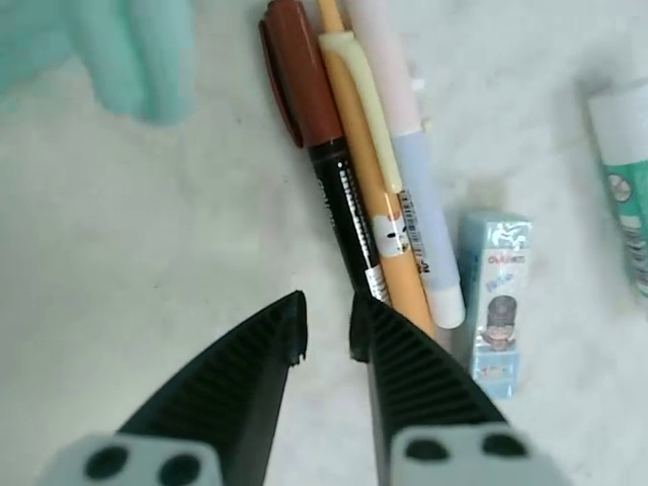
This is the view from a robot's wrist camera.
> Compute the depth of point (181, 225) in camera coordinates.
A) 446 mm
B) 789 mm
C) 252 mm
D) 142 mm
D) 142 mm
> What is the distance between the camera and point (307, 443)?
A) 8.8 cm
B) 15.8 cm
B) 15.8 cm
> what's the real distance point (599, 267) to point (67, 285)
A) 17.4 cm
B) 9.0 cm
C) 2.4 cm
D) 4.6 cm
A) 17.4 cm
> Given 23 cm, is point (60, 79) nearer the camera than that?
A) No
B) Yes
B) Yes
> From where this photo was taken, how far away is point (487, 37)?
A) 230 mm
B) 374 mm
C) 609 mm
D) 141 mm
D) 141 mm
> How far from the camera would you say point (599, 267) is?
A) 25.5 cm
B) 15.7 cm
B) 15.7 cm
